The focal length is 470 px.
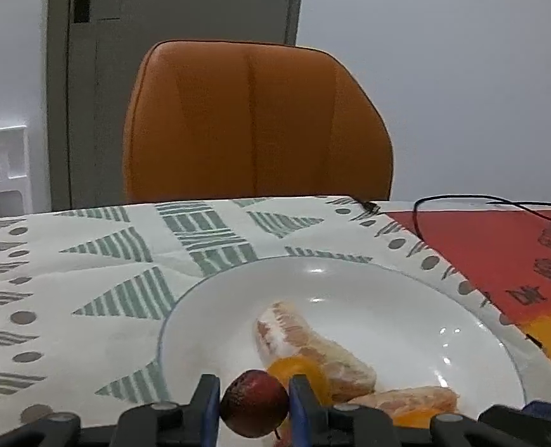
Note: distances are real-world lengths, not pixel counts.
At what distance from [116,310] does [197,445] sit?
228 millimetres

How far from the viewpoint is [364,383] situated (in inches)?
9.81

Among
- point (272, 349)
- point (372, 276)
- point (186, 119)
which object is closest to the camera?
point (272, 349)

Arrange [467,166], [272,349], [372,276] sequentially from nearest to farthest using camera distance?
1. [272,349]
2. [372,276]
3. [467,166]

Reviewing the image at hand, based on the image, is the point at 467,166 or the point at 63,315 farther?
the point at 467,166

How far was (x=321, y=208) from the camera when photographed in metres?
0.51

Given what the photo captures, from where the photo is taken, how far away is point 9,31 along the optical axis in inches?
49.30

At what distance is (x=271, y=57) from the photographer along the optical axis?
30.75 inches

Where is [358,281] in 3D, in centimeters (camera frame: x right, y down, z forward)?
(5.8, 4.0, 32.3)

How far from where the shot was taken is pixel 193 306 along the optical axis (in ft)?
0.88

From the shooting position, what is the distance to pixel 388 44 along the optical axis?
122.5 cm

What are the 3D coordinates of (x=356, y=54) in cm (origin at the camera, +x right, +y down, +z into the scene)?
(24.7, -51.8, 136.3)

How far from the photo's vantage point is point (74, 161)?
1.52 meters

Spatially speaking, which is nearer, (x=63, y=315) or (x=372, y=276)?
(x=63, y=315)

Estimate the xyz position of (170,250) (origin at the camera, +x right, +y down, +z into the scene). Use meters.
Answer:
(-0.086, 0.021, 0.380)

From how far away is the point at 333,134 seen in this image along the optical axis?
31.73 inches

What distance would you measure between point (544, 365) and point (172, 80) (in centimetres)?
58.9

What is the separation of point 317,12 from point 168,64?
1048mm

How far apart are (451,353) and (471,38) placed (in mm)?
914

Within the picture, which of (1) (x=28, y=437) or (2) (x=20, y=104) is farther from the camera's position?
(2) (x=20, y=104)

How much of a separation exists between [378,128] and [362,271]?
20.84 inches

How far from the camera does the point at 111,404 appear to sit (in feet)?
0.74

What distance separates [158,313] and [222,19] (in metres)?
1.46
